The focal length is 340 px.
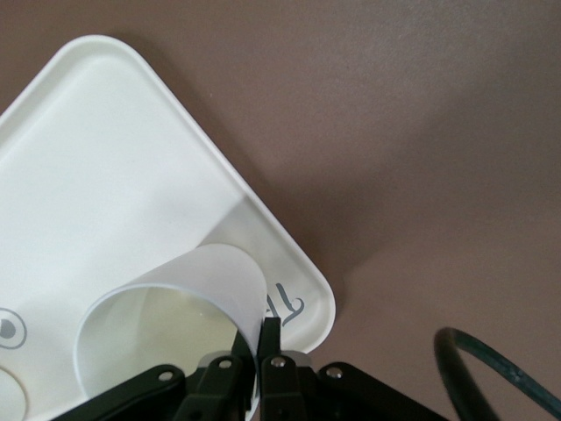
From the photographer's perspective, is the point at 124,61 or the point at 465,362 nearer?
the point at 124,61

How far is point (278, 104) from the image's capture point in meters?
0.190

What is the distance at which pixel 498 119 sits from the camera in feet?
0.591

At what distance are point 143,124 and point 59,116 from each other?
5.2 centimetres

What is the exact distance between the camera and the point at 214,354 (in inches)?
4.99

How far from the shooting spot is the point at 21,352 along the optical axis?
238 mm

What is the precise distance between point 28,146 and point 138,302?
0.124m

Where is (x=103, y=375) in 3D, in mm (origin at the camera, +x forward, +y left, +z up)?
(140, 74, -68)

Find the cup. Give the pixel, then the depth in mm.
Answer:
[176, 325], 188 mm

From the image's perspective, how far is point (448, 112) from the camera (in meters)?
0.182

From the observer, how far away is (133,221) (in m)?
0.209

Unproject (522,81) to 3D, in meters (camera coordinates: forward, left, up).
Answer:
(0.175, -0.125, 0.068)

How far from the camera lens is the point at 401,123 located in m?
0.185

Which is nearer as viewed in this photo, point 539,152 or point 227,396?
point 227,396

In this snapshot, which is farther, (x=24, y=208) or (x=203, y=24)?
(x=24, y=208)

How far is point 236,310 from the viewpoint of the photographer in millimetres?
133

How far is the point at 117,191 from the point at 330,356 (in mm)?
170
